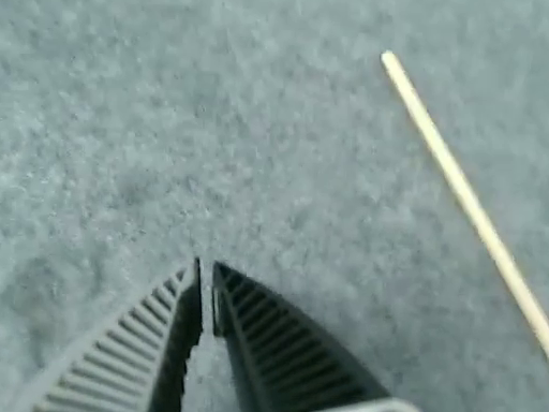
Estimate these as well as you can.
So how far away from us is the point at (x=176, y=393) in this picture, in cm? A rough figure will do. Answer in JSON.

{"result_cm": 10}

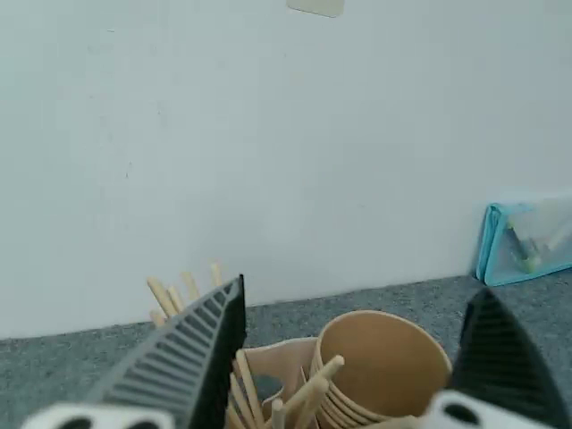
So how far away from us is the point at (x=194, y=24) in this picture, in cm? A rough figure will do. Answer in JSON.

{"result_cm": 32}

